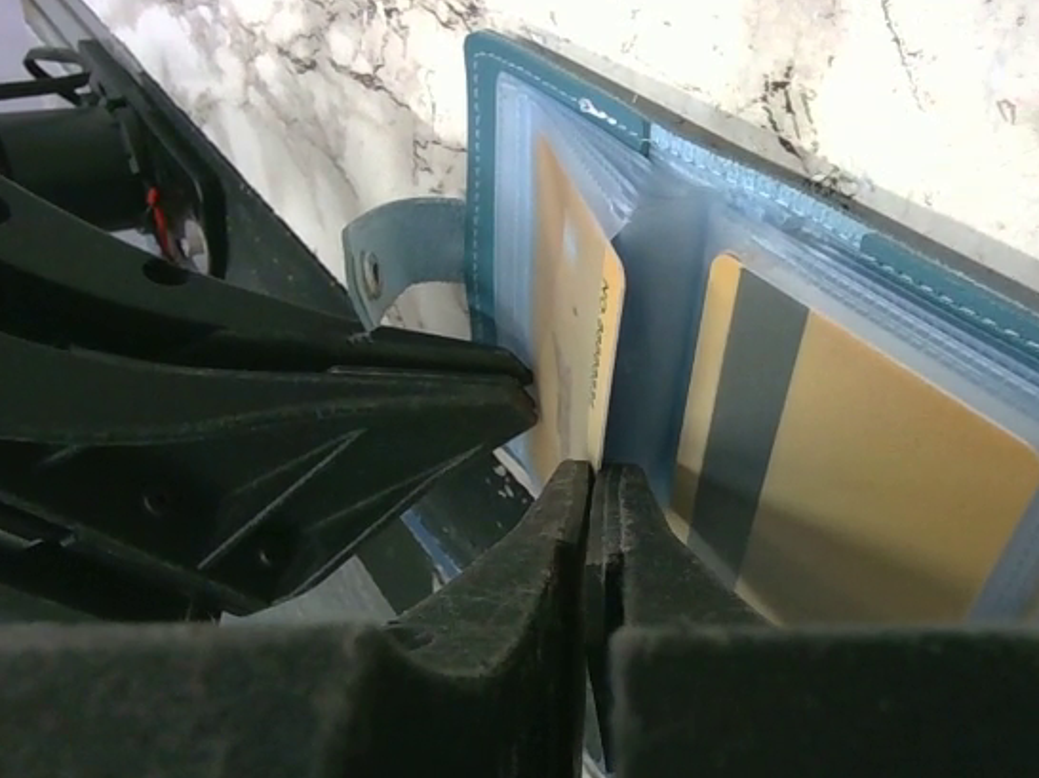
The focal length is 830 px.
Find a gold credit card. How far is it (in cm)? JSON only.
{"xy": [853, 487], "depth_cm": 11.9}
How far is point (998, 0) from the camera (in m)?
0.098
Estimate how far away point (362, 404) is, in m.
0.169
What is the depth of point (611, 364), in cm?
14.6
